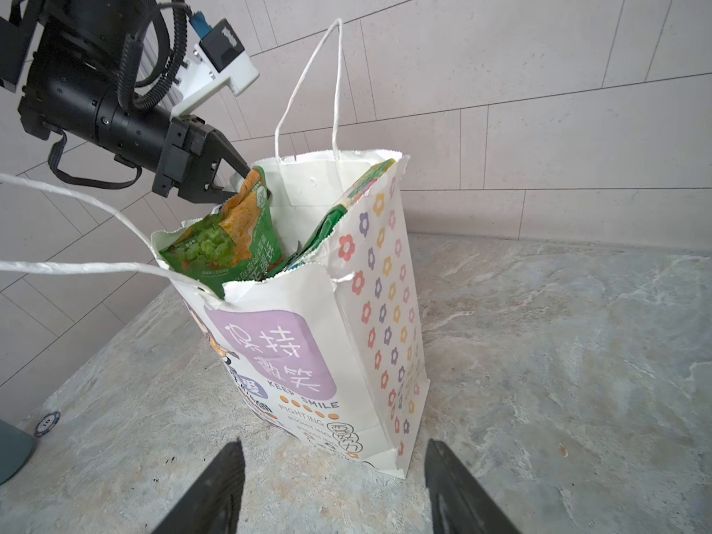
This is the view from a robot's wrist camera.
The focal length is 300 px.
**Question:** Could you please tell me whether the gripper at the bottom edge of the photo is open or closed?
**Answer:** The gripper at the bottom edge is open, with its two black fingers apart.

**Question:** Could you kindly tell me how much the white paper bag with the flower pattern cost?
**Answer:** I'm sorry, but I can't tell the bag's price from this photo.

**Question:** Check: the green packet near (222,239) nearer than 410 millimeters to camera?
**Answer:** yes

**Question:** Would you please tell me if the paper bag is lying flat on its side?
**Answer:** No, it isn't.

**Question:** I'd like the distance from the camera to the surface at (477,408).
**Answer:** Looking through the camera, the surface at (477,408) is about 339 millimeters away.

